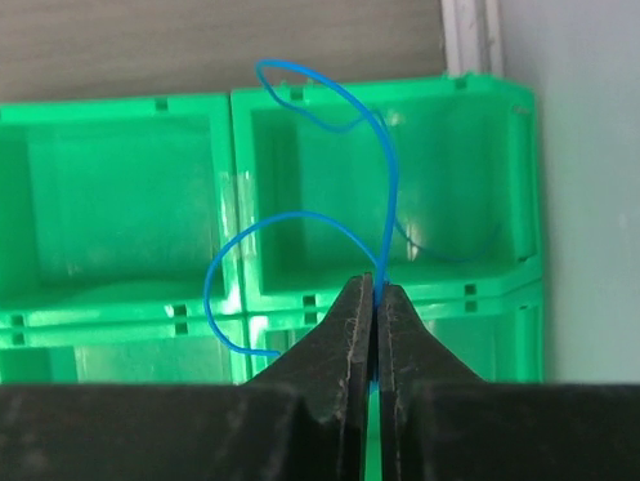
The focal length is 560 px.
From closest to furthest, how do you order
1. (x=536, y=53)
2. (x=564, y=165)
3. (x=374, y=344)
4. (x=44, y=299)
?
(x=374, y=344) < (x=564, y=165) < (x=536, y=53) < (x=44, y=299)

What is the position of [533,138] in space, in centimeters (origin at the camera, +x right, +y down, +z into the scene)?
(13.2, -6.3, 32.8)

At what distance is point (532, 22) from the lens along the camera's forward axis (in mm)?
324

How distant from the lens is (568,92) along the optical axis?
285 millimetres

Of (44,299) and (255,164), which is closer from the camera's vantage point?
(255,164)

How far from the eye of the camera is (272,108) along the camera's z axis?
0.998 feet

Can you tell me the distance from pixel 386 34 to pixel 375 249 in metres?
0.15

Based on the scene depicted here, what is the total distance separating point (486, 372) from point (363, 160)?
17.0cm

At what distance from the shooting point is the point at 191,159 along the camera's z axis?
0.39 meters

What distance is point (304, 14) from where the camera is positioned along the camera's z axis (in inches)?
14.77

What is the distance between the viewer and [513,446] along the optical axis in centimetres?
3.1

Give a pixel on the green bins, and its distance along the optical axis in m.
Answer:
(94,114), 0.311 m

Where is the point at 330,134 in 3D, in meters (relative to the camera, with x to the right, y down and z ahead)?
(0.008, -0.072, 0.378)

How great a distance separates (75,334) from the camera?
32.2cm

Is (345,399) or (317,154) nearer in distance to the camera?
(345,399)

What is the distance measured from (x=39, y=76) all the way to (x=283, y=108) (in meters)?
0.19

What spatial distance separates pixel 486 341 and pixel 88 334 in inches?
9.73

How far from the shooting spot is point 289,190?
0.38m
